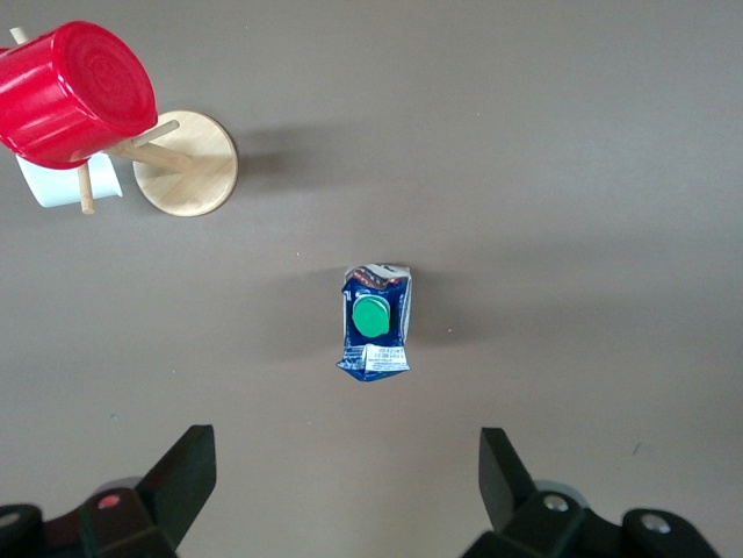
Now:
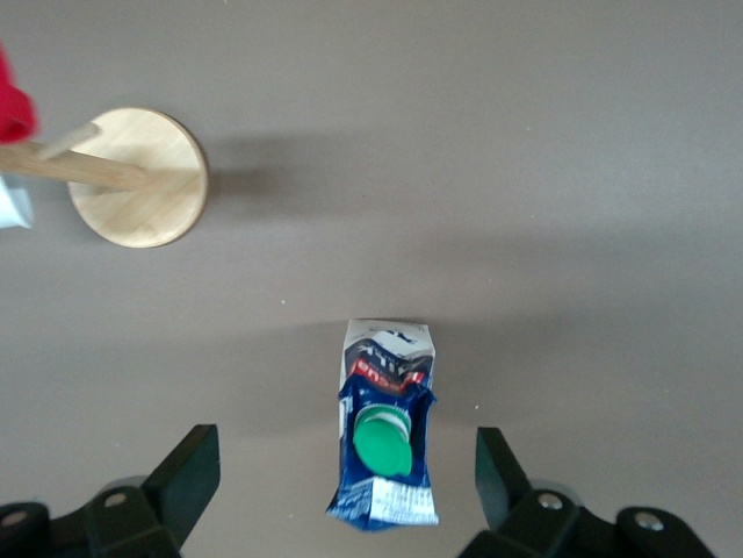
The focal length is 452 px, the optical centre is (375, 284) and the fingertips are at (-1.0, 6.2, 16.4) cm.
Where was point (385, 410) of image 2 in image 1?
[372, 297]
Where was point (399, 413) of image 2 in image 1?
[382, 299]
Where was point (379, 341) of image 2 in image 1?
[369, 268]
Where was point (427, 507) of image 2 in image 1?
[401, 358]
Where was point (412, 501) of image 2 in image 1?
[392, 356]
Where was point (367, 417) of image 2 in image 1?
[360, 301]
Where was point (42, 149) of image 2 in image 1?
[136, 140]
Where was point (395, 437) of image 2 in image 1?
[378, 310]
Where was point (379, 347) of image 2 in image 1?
[369, 271]
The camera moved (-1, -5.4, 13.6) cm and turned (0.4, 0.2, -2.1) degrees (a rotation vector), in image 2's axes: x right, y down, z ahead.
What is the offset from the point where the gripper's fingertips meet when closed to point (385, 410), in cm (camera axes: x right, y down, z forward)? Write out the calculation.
In image 1: (372, 297)
Lens distortion: small
With the camera's turn undone = (372, 297) rotated by (-0.4, -0.2, 2.1) degrees = (370, 300)
Disparity in y = 300 - 410 = -110 px
Pixels from centre = 300 - 284 = 16 px
Depth = (focal length * move down - pixels from centre * move ahead) / disparity = (452 * (-5.4) - 16 * 13.6) / (-110) = (-2440.8 - 217.6) / (-110) = -2658.4 / (-110) = 24.2 cm
Right of the camera = (x - centre x) * depth / focal length = (385 - 375) * 24.2 / 452 = 0.5 cm
Down from the camera = (y - centre y) * depth / focal length = (410 - 284) * 24.2 / 452 = 6.7 cm
From the fingertips = (right, down, depth) - fingertips = (0.5, 6.7, 24.2) - (-1.0, 6.2, 16.4) = (1.5, 0.5, 7.8) cm
Between the fingers? no
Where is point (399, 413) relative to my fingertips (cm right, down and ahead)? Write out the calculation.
In image 1: (382, 299)
Lens distortion: small
With the camera's turn undone = (382, 299) rotated by (-0.4, -0.2, 2.1) degrees = (380, 302)
Disparity in y = 302 - 413 = -111 px
Pixels from centre = 302 - 284 = 18 px
Depth = (focal length * move down - pixels from centre * move ahead) / disparity = (452 * (-5.4) - 18 * 13.6) / (-111) = (-2440.8 - 244.8) / (-111) = -2685.6 / (-111) = 24.2 cm
Right of the camera = (x - centre x) * depth / focal length = (399 - 375) * 24.2 / 452 = 1.3 cm
Down from the camera = (y - centre y) * depth / focal length = (413 - 284) * 24.2 / 452 = 6.9 cm
From the fingertips = (right, down, depth) - fingertips = (1.3, 6.9, 24.2) - (-1.0, 6.2, 16.4) = (2.3, 0.7, 7.8) cm
Between the fingers? no
